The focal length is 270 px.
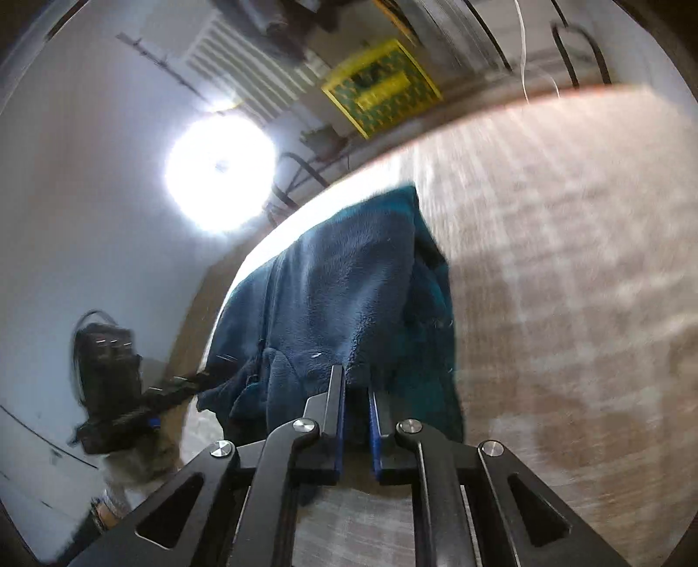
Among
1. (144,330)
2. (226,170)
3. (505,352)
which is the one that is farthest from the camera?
(144,330)

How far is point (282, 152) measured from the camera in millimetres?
1111

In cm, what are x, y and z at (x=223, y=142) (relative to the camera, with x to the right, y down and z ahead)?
(-36.6, -47.1, 62.3)

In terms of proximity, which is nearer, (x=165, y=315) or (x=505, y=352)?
(x=505, y=352)

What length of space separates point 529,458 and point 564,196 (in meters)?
0.271

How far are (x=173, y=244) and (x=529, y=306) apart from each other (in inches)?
110.69

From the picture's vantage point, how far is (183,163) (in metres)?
0.586

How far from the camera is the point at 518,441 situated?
0.154 metres

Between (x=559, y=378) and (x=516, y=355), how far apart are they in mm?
45

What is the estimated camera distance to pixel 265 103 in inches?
33.53

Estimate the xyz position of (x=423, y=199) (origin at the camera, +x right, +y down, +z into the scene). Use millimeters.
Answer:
(111, -156, 370)

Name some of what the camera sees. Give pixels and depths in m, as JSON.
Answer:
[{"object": "bed cover", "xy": [568, 262], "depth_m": 0.188}, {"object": "bright round lamp", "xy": [219, 175], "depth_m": 0.674}]

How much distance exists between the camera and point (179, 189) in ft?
1.976

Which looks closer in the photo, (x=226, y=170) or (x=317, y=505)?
(x=317, y=505)

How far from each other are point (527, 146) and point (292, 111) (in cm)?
99.6

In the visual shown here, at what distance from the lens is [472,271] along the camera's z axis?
259mm

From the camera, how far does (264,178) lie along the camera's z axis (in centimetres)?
74.1

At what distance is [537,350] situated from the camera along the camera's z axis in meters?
0.179
